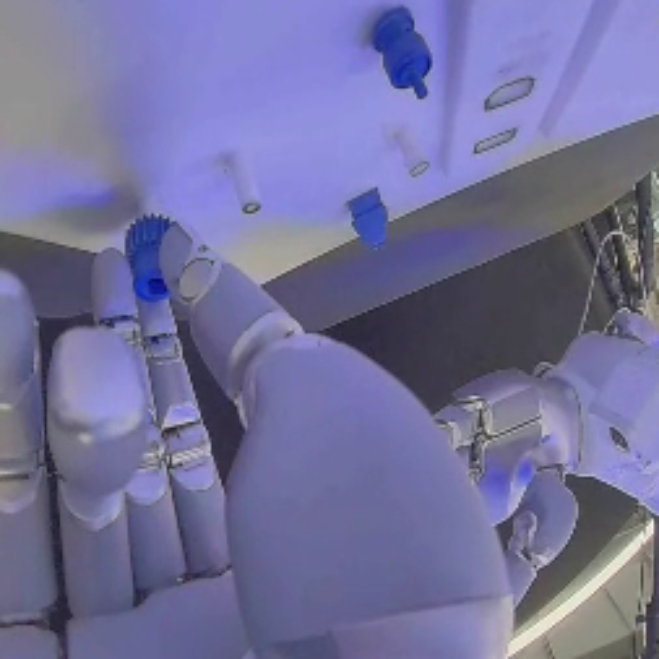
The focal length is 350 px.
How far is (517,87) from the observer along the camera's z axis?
0.132 meters

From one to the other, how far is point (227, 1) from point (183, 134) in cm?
4.5

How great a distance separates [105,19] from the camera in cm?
5.8

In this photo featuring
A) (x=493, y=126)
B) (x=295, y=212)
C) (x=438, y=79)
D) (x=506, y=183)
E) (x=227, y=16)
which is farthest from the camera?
(x=506, y=183)

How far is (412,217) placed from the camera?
0.273 meters

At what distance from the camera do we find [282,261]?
0.870ft

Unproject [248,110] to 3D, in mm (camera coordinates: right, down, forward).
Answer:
(-25, -60, 110)

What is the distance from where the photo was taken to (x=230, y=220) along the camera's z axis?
0.175 m

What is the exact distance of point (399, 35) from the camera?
94mm

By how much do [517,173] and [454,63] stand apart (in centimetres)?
17.0

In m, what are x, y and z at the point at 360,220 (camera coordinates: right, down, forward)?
(0.019, -0.050, 0.201)

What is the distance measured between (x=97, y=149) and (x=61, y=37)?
40mm

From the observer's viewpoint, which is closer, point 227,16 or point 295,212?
point 227,16

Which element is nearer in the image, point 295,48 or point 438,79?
point 295,48

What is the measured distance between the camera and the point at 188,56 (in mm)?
79

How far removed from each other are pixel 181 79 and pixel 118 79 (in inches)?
0.70

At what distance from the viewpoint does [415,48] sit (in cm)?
9.3

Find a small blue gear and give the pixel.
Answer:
[144, 246]
